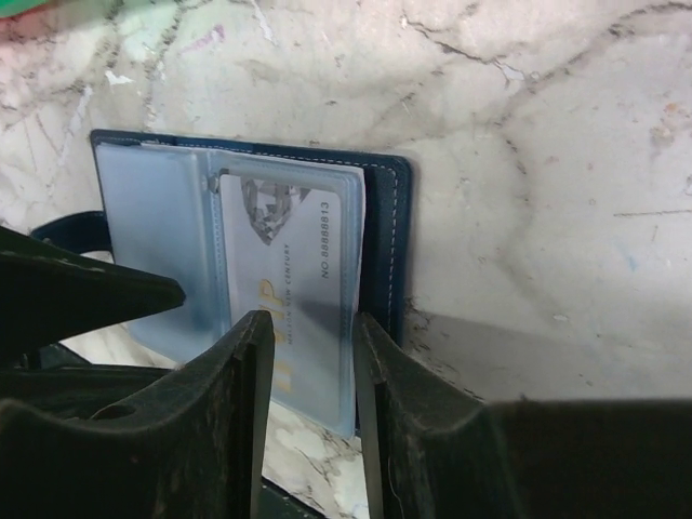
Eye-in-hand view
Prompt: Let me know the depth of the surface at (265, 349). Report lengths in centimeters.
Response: 12.6

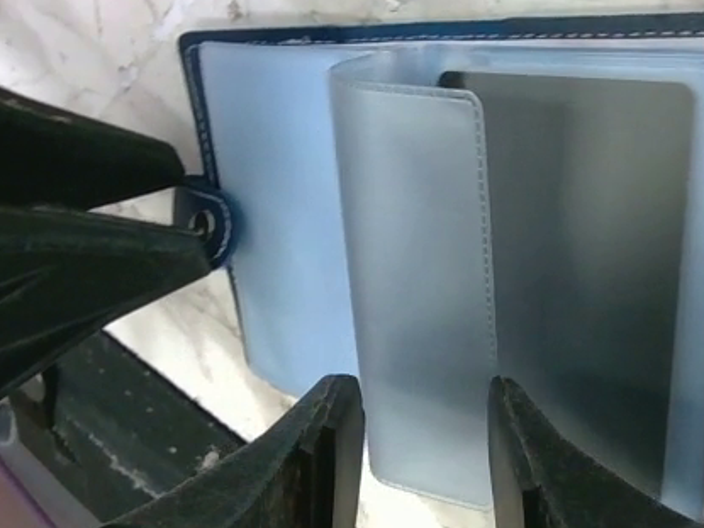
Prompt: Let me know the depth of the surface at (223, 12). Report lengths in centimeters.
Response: 20.0

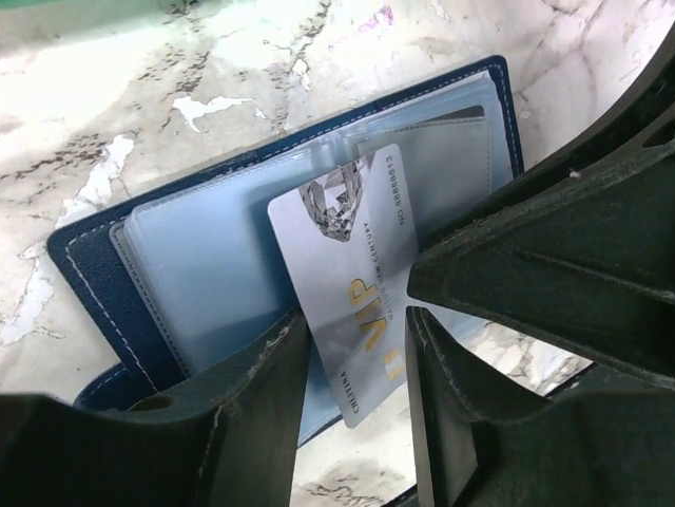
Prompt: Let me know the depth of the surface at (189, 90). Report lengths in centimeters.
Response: 12.8

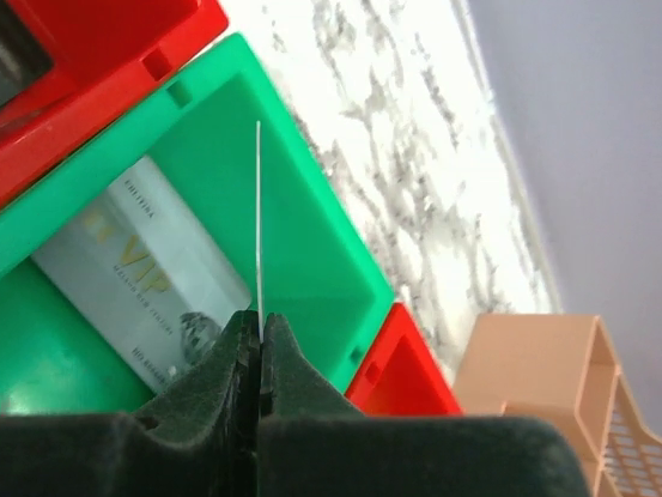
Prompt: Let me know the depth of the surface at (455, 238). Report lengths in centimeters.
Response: 42.4

